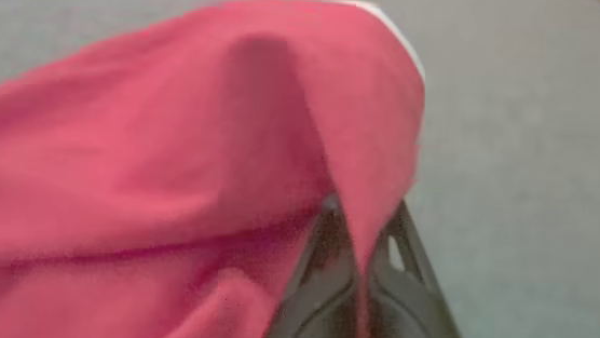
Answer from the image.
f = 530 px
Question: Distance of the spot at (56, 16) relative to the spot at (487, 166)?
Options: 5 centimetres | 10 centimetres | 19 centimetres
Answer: 19 centimetres

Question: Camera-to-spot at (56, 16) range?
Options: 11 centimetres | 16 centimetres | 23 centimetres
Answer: 23 centimetres

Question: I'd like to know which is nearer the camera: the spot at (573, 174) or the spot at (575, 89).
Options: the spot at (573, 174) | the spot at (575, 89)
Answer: the spot at (573, 174)

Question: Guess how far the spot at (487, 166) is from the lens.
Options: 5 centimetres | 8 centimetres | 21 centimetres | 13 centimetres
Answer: 21 centimetres

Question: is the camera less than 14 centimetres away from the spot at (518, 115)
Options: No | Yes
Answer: No

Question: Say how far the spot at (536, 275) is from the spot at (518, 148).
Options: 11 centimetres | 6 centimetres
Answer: 6 centimetres

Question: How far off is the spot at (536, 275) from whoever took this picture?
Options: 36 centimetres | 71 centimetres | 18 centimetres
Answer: 18 centimetres

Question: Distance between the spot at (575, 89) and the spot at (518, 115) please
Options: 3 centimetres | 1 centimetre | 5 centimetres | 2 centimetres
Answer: 5 centimetres

